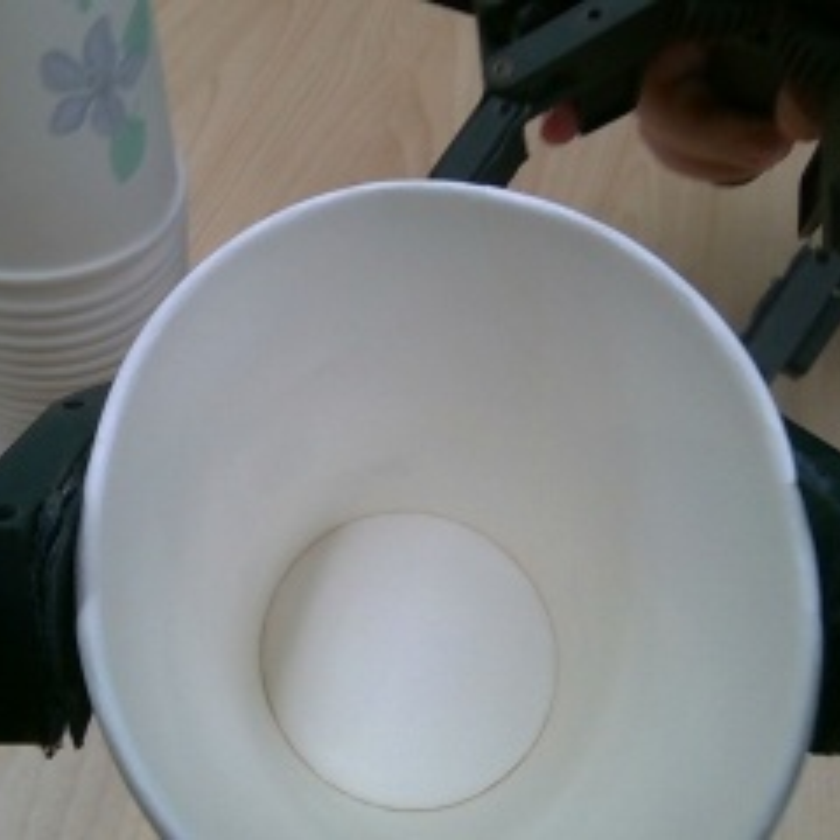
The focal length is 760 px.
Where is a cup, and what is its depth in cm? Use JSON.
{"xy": [421, 579], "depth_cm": 12.1}
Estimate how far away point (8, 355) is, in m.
0.187
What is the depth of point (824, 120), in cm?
16.0
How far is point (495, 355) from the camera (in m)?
0.095
